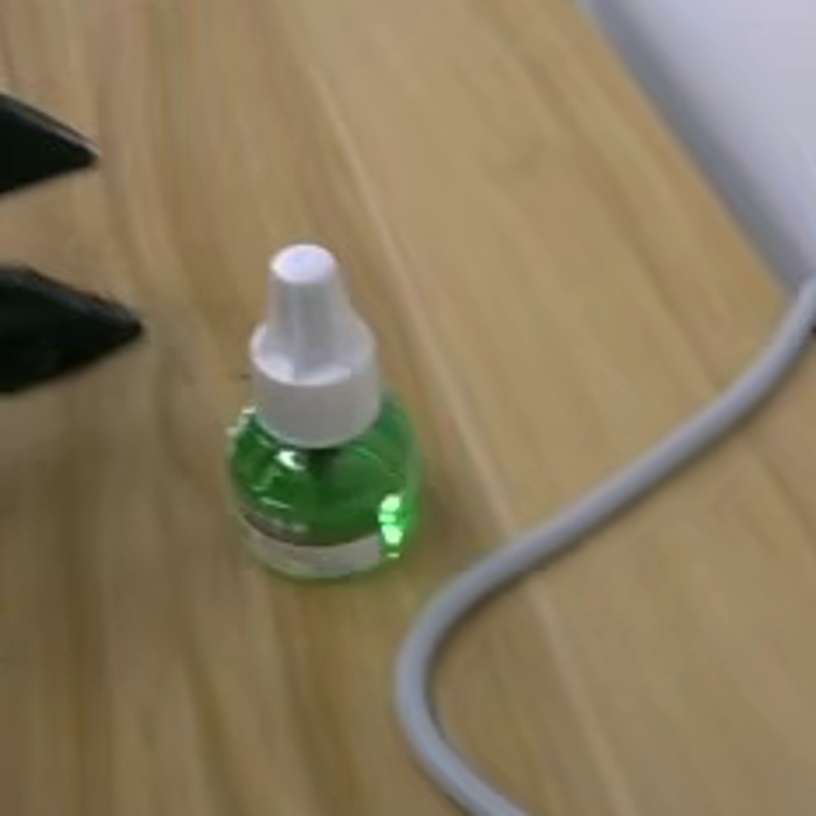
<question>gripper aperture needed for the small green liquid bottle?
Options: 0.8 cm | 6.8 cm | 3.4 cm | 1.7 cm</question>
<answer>3.4 cm</answer>
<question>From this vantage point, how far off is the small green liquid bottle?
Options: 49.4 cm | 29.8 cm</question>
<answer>29.8 cm</answer>
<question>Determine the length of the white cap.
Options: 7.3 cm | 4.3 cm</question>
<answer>4.3 cm</answer>
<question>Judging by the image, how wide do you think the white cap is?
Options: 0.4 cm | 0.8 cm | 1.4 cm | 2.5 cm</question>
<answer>2.5 cm</answer>
